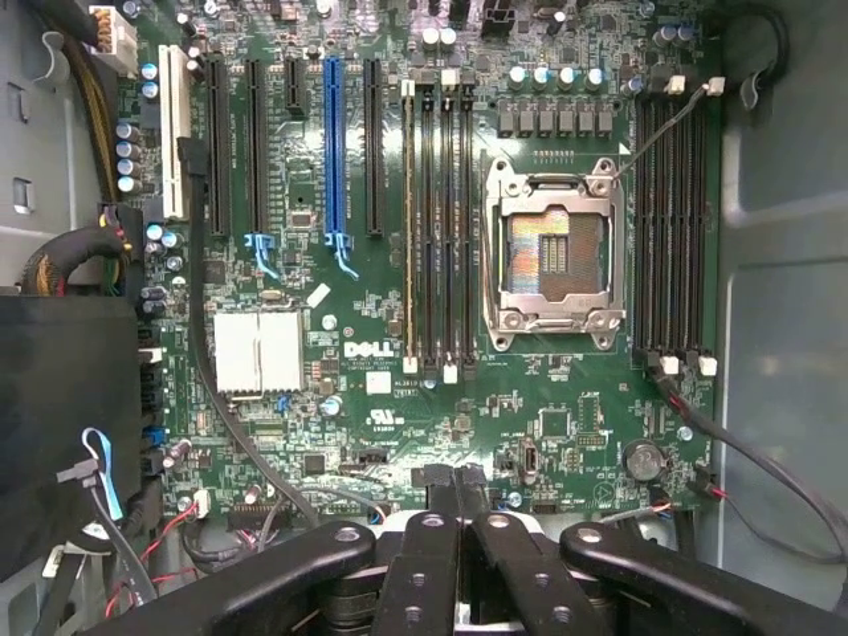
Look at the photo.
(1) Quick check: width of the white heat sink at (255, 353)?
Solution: approximately 4.6 centimeters
